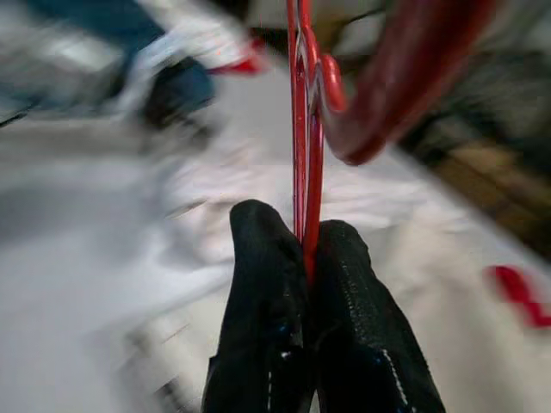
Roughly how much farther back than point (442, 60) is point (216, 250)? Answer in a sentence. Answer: It's 33 cm deeper.
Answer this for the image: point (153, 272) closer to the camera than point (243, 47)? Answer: Yes.
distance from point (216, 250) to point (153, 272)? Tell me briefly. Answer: Just about 7 cm.
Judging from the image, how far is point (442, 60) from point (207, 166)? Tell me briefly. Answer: Best guess: 45 cm.
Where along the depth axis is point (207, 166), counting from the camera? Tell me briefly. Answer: 49 cm from the camera.
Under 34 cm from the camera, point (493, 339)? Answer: Yes.
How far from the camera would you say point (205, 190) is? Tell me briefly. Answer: About 45 cm from the camera.
